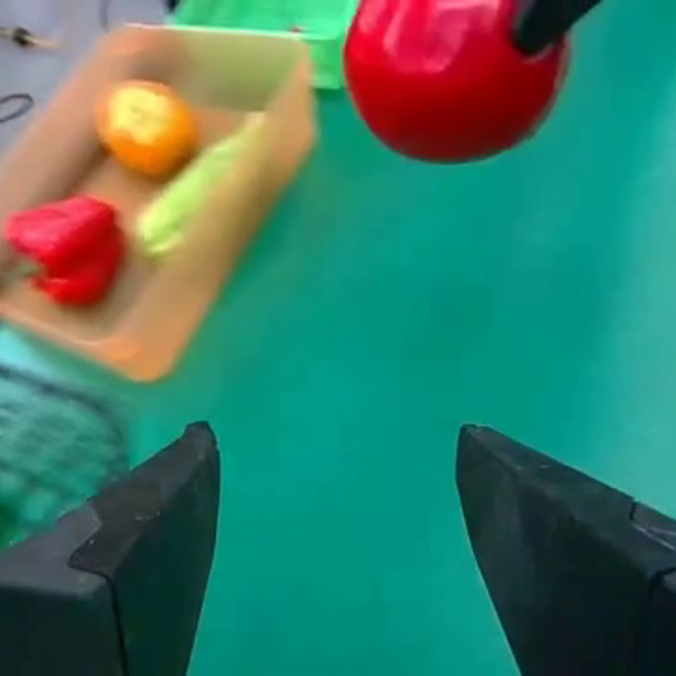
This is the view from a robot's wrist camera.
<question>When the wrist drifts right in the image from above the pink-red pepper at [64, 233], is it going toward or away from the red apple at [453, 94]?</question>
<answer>toward</answer>
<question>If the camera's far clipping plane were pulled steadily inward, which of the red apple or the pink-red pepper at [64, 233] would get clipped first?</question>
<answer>the pink-red pepper</answer>
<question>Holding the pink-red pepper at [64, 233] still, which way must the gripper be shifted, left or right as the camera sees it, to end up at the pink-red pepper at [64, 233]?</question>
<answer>left</answer>
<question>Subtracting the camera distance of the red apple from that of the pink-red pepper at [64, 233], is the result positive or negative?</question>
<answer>positive</answer>
